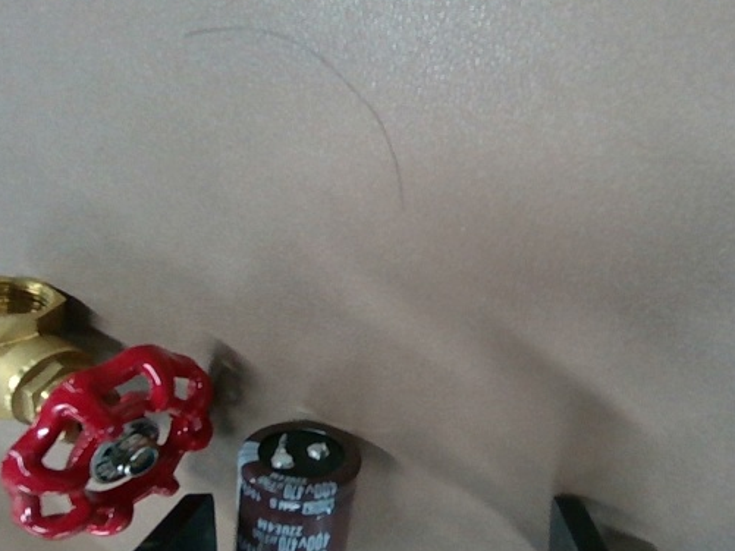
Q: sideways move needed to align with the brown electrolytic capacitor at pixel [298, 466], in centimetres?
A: 1.9 centimetres left.
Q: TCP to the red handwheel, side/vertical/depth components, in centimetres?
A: 6.1 centimetres left, 2.9 centimetres up and 2.8 centimetres back.
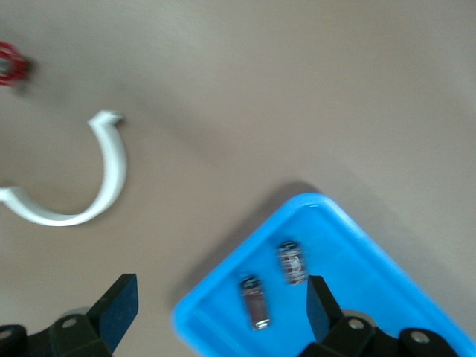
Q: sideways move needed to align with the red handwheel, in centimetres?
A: 25.4 centimetres left.
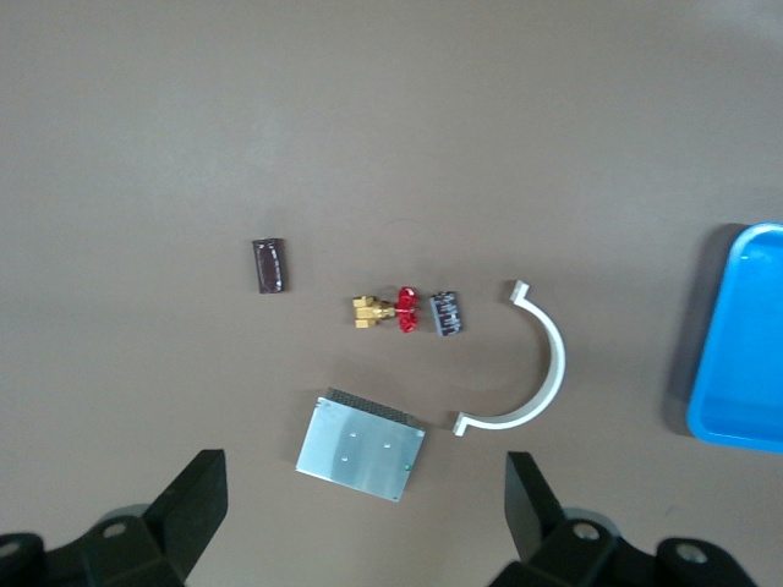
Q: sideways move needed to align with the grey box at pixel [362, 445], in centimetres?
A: 2.9 centimetres left.
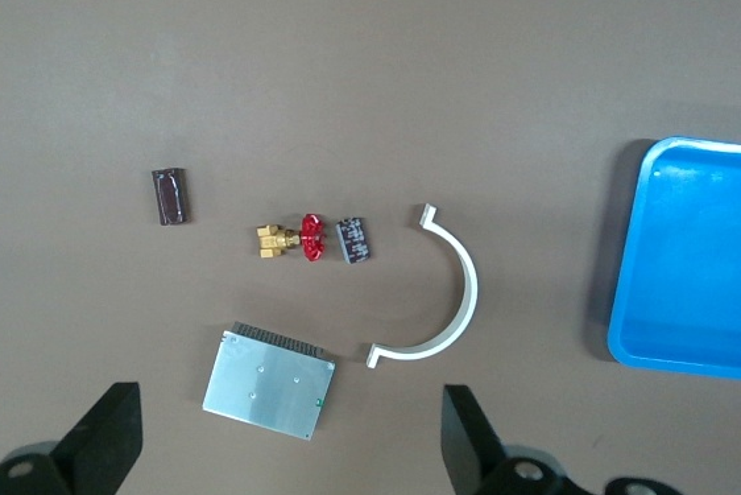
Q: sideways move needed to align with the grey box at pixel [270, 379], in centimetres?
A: 4.9 centimetres left.
